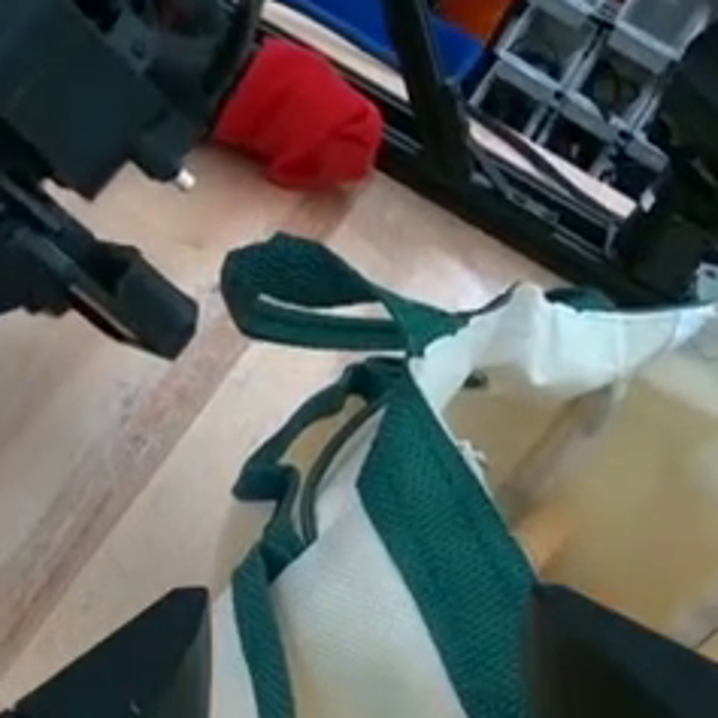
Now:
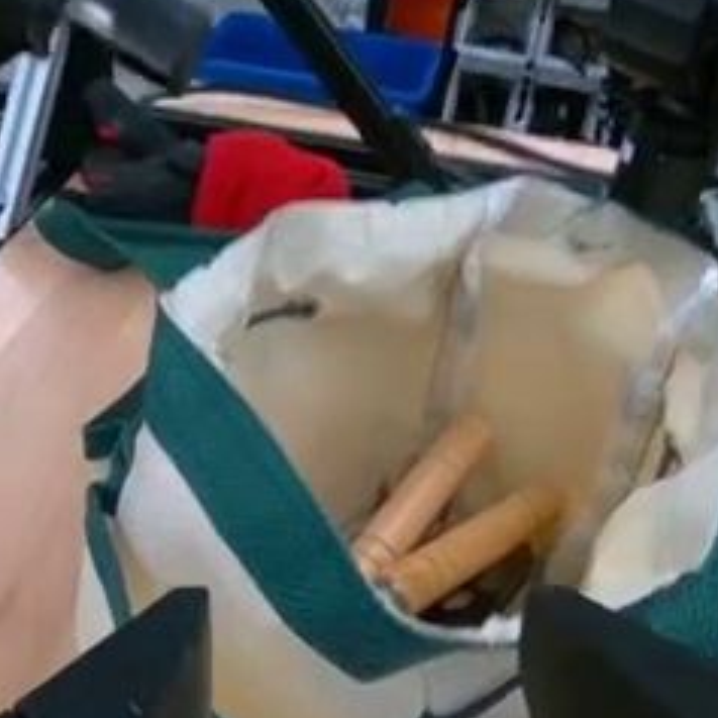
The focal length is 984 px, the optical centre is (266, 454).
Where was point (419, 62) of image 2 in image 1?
[459, 51]
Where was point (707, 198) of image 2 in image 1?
[702, 272]
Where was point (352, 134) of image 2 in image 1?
[399, 94]
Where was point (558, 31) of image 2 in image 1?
[596, 72]
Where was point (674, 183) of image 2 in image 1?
[679, 245]
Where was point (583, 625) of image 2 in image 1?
on the gripper
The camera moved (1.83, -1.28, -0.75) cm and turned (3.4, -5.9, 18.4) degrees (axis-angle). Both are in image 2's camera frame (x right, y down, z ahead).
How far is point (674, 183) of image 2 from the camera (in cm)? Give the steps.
Match in image 1: (679, 245)
Lens distortion: small
With the camera's turn undone = (679, 245) rotated by (-3.4, 5.9, -18.4) degrees = (712, 157)
Disparity in x = 712 − 674 = 38 px
Pixels from centre = 712 − 266 = 446 px
Depth = (focal length × move right − pixels from centre × move ahead) ÷ disparity = (984 × 1.83 − 446 × (-0.75)) ÷ 38 = (1800.72 − (-334.5)) ÷ 38 = 2135.22 ÷ 38 = 56.2 cm
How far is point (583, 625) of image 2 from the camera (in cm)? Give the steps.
Match in image 1: it moves with the camera, so can't triangulate
Depth ≈ 9.2 cm
